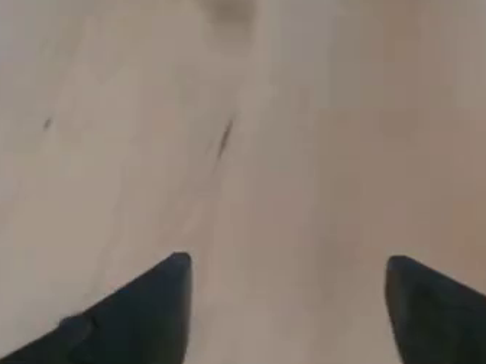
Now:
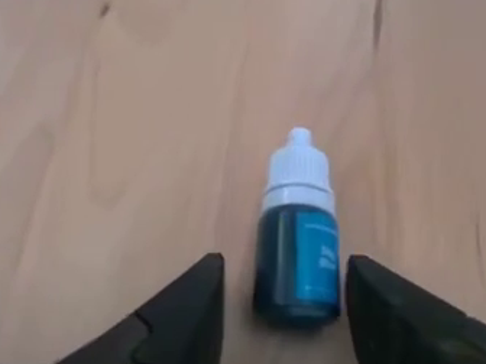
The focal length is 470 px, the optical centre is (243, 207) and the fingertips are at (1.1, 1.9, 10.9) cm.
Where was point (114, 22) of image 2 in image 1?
[54, 130]
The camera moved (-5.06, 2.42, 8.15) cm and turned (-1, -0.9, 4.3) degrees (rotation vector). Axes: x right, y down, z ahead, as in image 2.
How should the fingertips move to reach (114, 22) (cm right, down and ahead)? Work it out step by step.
Match in image 1: (54, 130)
Lens distortion: small
Corrected for the turn = (54, 130) rotated by (1, 0.9, -4.3) degrees = (56, 136)
Parallax in y = 136 - 22 = 114 px
Pixels from centre = 136 - 207 = -71 px
Depth = (focal length * move down - pixels from centre * move ahead) / parallax = (470 * 2.42 - (-71) * 8.15) / 114 = (1137.4 - (-578.65)) / 114 = 1716.05 / 114 = 15.1 cm
Right of the camera = (x - centre x) * depth / focal length = (114 - 243) * 15.1 / 470 = -4.1 cm
Down from the camera = (y - centre y) * depth / focal length = (22 - 207) * 15.1 / 470 = -5.9 cm
Offset = (right, down, depth) - fingertips = (-4.1, -5.9, 15.1) - (1.1, 1.9, 10.9) = (-5.2, -7.8, 4.2) cm
Between the fingers? no
